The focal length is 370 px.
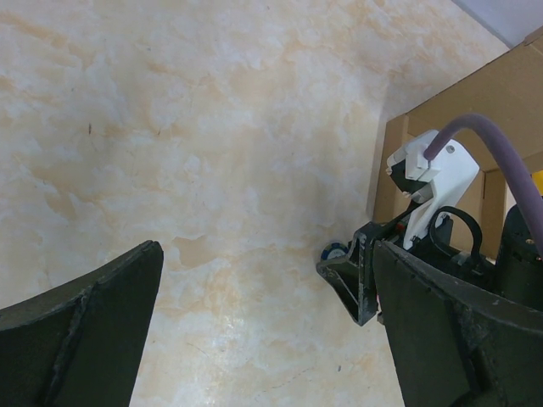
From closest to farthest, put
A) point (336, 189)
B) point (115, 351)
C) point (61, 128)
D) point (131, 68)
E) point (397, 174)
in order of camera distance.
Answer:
1. point (115, 351)
2. point (397, 174)
3. point (61, 128)
4. point (131, 68)
5. point (336, 189)

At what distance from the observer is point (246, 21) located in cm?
37.7

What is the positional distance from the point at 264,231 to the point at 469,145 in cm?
30.8

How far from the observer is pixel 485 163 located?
51.3 centimetres

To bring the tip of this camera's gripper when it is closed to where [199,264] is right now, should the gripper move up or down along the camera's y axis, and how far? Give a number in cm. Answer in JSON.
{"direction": "down", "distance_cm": 3.5}

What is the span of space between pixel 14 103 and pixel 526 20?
716 mm

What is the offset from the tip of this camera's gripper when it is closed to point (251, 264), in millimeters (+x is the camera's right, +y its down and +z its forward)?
(-17, 40, 203)

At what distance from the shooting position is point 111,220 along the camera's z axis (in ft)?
0.98

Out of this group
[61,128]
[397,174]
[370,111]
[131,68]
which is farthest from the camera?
[370,111]

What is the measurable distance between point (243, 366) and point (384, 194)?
240 millimetres

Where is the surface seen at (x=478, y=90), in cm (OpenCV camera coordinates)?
(21.0, -11.5, 37.2)

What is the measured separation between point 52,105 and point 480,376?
324 mm

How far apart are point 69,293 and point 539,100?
0.46m

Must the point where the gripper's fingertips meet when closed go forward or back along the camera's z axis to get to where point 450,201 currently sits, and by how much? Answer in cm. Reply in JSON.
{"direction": "forward", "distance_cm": 10.4}

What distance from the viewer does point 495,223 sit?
1.647 ft

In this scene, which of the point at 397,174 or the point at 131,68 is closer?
the point at 397,174

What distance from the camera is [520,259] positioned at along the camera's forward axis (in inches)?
7.59

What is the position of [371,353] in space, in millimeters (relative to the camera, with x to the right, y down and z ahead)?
(111, 167, 408)

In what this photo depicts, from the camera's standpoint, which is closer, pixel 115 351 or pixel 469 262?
pixel 115 351

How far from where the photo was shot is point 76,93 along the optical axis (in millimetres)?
296

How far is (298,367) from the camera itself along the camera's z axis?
14.36 inches

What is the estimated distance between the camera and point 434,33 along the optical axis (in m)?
0.52

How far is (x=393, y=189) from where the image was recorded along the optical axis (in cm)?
41.2

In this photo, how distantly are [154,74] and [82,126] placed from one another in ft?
0.26

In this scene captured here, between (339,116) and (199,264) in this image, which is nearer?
(199,264)

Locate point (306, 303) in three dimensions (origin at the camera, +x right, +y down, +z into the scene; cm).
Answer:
(3.6, 10.2, 37.7)

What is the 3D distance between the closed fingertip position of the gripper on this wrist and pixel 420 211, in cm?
14.8
